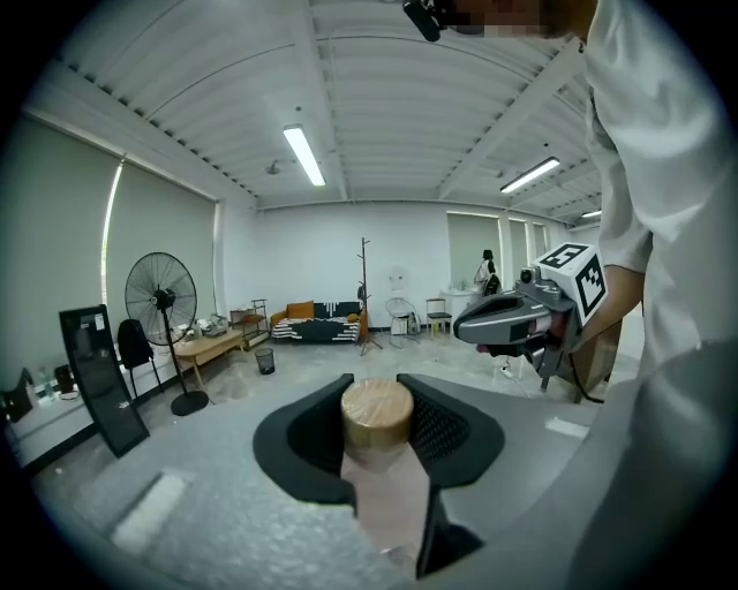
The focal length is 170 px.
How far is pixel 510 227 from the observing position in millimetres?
3598

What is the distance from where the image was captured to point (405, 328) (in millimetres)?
3258

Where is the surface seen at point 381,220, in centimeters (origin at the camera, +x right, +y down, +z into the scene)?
(19.9, -144.3, 335.6)

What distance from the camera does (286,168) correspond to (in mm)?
2239

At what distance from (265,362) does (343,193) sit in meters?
2.970

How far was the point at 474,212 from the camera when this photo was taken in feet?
11.354

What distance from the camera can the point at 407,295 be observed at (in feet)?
11.423

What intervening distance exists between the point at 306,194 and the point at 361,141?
1.792 meters

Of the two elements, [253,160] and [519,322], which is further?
[253,160]

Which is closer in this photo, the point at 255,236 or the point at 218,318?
the point at 218,318

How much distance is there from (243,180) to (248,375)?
121.38 inches

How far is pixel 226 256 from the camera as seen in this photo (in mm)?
2364

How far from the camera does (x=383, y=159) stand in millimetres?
2239

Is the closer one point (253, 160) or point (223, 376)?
point (223, 376)

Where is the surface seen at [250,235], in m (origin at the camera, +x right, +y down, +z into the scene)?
(-2.421, -1.139, 3.009)

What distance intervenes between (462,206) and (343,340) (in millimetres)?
3782

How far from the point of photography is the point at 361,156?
2.131 meters
